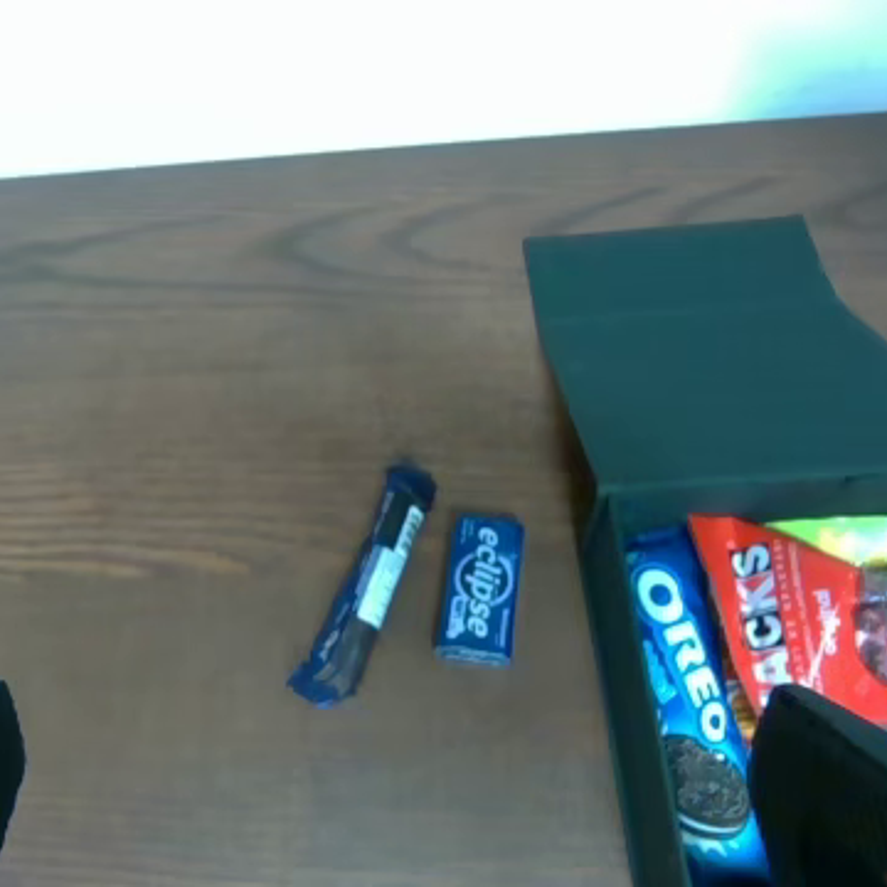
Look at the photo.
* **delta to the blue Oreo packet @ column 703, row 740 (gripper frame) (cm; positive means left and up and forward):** (-15.0, -21.1, +19.8)
